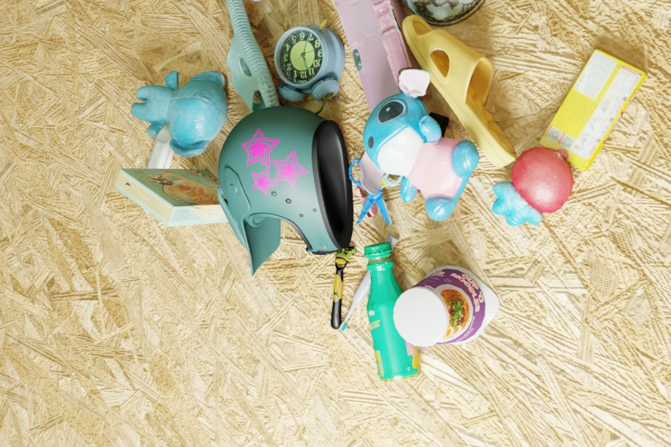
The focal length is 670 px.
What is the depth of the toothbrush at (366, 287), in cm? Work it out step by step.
Edges: (395, 234), (340, 329)
Physical span across the view ≈ 18.1 cm
Apparent span = √((395 - 340)² + (329 - 234)²) = 110 px
Depth = focal length × physical span / apparent span = 670 × 18.1 / 110 = 110.2 cm
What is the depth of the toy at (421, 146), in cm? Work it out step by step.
Edges: (429, 82), (363, 210)
Physical span across the view ≈ 21.0 cm
Apparent span = √((429 - 363)² + (210 - 82)²) = 144 px
Depth = focal length × physical span / apparent span = 670 × 21.0 / 144 = 97.7 cm
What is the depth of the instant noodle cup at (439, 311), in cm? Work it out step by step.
Edges: (393, 306), (498, 306)
Physical span across the view ≈ 15.3 cm
Apparent span = 498 - 393 = 105 px
Depth = focal length × physical span / apparent span = 670 × 15.3 / 105 = 97.6 cm
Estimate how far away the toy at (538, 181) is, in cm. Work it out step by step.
Edges: (493, 186), (573, 186)
Physical span across the view ≈ 11.3 cm
Apparent span = 573 - 493 = 80 px
Depth = focal length × physical span / apparent span = 670 × 11.3 / 80 = 94.6 cm
